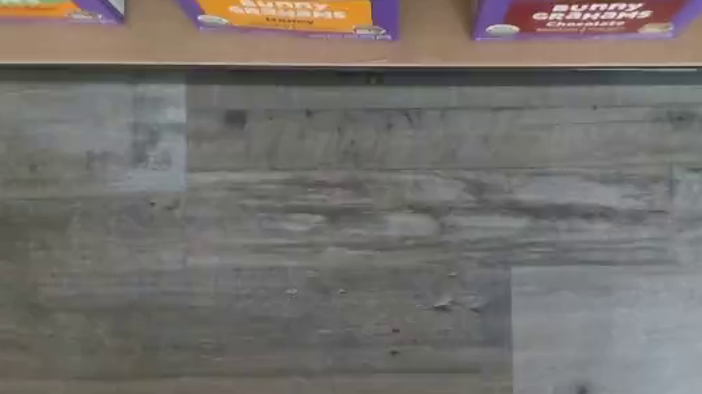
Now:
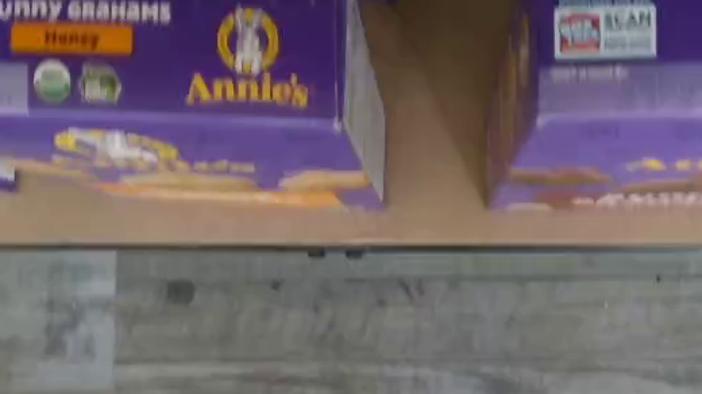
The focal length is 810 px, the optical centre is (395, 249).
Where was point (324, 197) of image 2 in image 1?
[363, 9]
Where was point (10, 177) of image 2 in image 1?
[121, 9]
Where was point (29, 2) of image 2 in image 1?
out of view
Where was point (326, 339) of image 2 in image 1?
[347, 153]
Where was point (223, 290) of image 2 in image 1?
[268, 117]
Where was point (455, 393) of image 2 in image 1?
[444, 192]
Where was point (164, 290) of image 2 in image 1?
[223, 118]
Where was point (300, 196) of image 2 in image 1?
[347, 7]
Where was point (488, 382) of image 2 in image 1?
[469, 184]
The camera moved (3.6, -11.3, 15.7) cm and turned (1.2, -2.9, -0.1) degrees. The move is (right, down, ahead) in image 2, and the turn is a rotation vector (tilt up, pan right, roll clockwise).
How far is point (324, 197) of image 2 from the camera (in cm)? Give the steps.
Match in image 1: (363, 9)
Lens distortion: small
Corrected for the turn = (363, 9) rotated by (-1.2, 2.9, 0.1) degrees = (404, 27)
Parallax in y = 27 − 197 = -170 px
Pixels from centre = 27 − 249 = -222 px
Depth = (focal length × move down − pixels from centre × move ahead) / parallax = (810 × (-11.3) − (-222) × 15.7) / (-170) = (-9153 − (-3485.4)) / (-170) = -5667.6 / (-170) = 33.3 cm
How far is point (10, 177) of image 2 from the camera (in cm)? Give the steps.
Match in image 1: (121, 9)
Lens distortion: small
Corrected for the turn = (121, 9) rotated by (-1.2, 2.9, 0.1) degrees = (168, 30)
Parallax in x = 168 − 10 = 158 px
Pixels from centre = 168 − 395 = -227 px
Depth = (focal length × move right − pixels from centre × move ahead) / parallax = (810 × 3.6 − (-227) × 15.7) / 158 = (2916 − (-3563.9)) / 158 = 6479.9 / 158 = 41.0 cm
